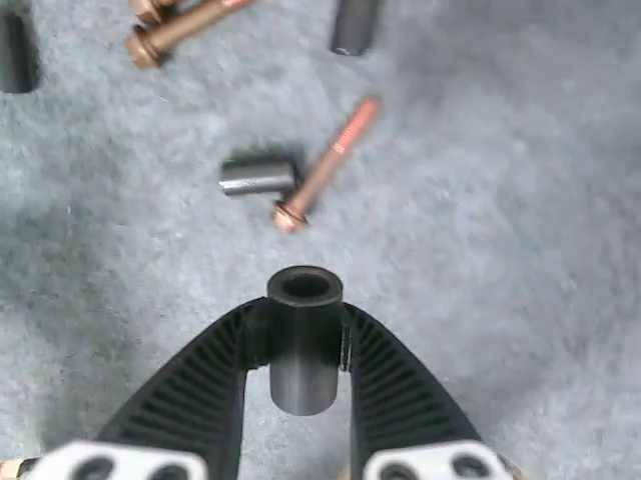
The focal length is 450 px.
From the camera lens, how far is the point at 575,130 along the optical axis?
0.209m

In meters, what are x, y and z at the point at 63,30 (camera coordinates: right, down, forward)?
(-0.121, -0.096, 0.206)

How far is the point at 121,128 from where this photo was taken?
0.220m

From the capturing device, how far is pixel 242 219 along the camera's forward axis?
9.13 inches

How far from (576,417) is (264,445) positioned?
186mm

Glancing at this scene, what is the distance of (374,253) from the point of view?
233 mm

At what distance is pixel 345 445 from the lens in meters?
0.278

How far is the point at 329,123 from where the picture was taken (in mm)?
213

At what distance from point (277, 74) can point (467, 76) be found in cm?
8.5

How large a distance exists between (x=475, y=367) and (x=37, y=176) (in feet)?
0.831

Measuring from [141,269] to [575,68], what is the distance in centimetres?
23.4

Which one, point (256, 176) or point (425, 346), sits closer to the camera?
point (256, 176)

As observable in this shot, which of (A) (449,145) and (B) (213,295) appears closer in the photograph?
(A) (449,145)

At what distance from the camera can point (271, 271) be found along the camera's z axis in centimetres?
24.0

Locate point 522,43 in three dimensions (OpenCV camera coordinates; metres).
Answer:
(0.084, -0.086, 0.198)

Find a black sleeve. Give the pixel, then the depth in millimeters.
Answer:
(302, 345), 117 millimeters

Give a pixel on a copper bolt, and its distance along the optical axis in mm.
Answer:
(326, 165), 209 mm

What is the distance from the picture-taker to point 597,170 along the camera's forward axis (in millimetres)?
215

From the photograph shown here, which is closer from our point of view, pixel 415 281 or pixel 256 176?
pixel 256 176
